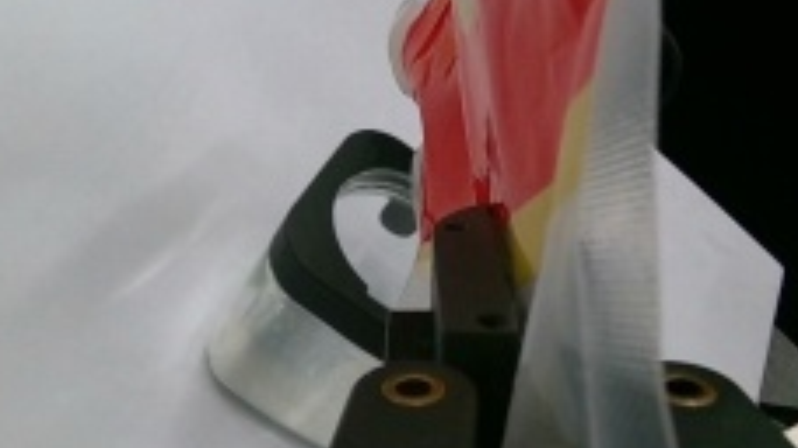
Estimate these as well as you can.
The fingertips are 172 millimeters off the table.
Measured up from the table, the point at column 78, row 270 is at 0 millimeters.
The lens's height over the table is 245 millimeters.
